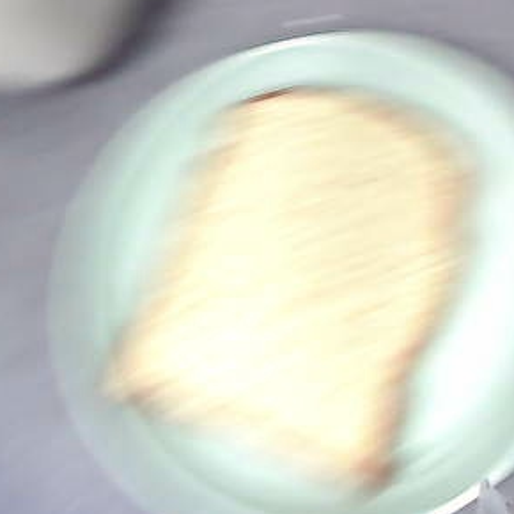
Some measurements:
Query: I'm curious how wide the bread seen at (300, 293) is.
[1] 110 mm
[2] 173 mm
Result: 1
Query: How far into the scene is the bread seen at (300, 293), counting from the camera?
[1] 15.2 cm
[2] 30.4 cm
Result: 2
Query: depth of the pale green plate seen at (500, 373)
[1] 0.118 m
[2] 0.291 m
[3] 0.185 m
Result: 2
